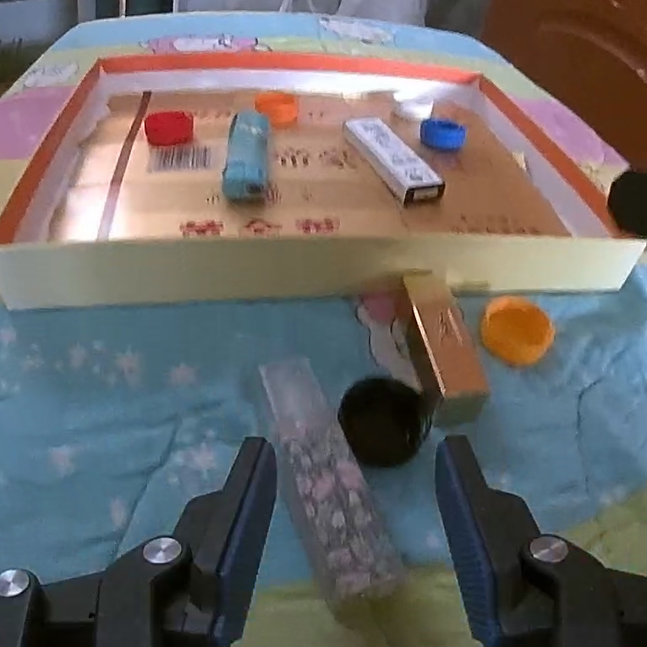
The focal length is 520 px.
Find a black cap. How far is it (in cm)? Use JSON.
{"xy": [385, 422], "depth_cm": 16.6}
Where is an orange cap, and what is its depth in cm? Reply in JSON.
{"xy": [518, 328], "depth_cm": 20.8}
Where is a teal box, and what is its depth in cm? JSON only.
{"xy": [245, 156], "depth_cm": 25.5}
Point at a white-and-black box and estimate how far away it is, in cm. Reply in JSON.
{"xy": [394, 161], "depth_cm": 27.8}
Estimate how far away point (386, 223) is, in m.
0.257
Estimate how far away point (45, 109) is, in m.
0.307
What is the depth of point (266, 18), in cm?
54.7
